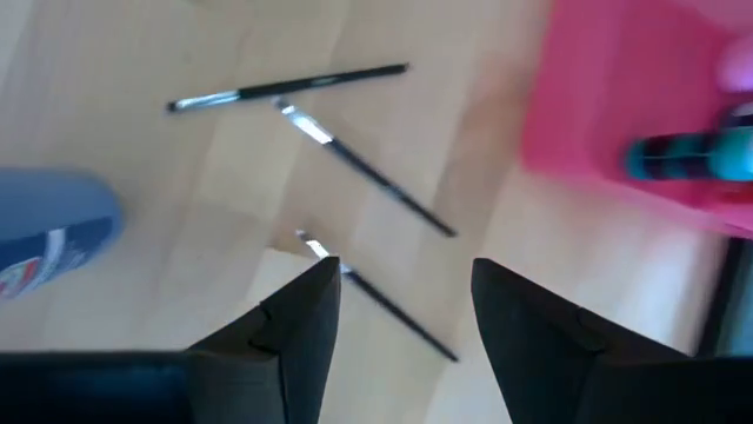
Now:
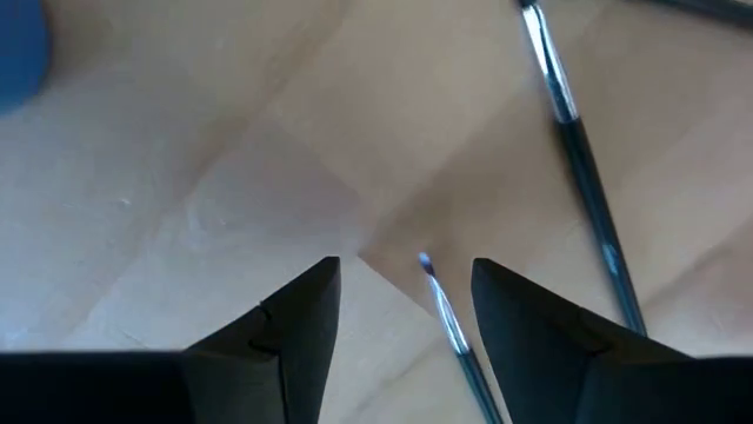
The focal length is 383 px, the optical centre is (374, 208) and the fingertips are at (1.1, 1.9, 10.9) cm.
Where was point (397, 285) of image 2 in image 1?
[293, 253]
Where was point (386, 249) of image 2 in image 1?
[279, 236]
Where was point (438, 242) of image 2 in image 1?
[305, 221]
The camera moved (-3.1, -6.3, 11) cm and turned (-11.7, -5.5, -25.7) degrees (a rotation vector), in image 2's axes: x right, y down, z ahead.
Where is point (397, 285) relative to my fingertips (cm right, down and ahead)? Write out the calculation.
Same point in image 1: (293, 253)
Lens distortion: small
Corrected for the turn = (293, 253) rotated by (11.7, 5.5, 25.7) degrees = (335, 146)
Disparity in y = 146 - 285 = -139 px
Pixels from centre = 146 - 208 = -62 px
Depth = (focal length · move down - pixels from centre · move ahead) / disparity = (383 · (-6.3) - (-62) · 11) / (-139) = (-2412.9 - (-682)) / (-139) = -1730.9 / (-139) = 12.5 cm
Right of the camera = (x - centre x) · depth / focal length = (397 - 374) · 12.5 / 383 = 0.8 cm
Down from the camera = (y - centre y) · depth / focal length = (285 - 208) · 12.5 / 383 = 2.5 cm
Offset = (right, down, depth) - fingertips = (0.8, 2.5, 12.5) - (1.1, 1.9, 10.9) = (-0.3, 0.6, 1.6) cm
Between the fingers? maybe
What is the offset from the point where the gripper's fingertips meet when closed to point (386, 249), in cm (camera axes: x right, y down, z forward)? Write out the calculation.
Same point in image 1: (279, 236)
Lens distortion: small
Corrected for the turn = (279, 236) rotated by (11.7, 5.5, 25.7) degrees = (330, 124)
Disparity in y = 124 - 249 = -125 px
Pixels from centre = 124 - 208 = -84 px
Depth = (focal length · move down - pixels from centre · move ahead) / disparity = (383 · (-6.3) - (-84) · 11) / (-125) = (-2412.9 - (-924)) / (-125) = -1488.9 / (-125) = 11.9 cm
Right of the camera = (x - centre x) · depth / focal length = (386 - 374) · 11.9 / 383 = 0.4 cm
Down from the camera = (y - centre y) · depth / focal length = (249 - 208) · 11.9 / 383 = 1.3 cm
Offset = (right, down, depth) - fingertips = (0.4, 1.3, 11.9) - (1.1, 1.9, 10.9) = (-0.7, -0.6, 1.0) cm
Between the fingers? maybe
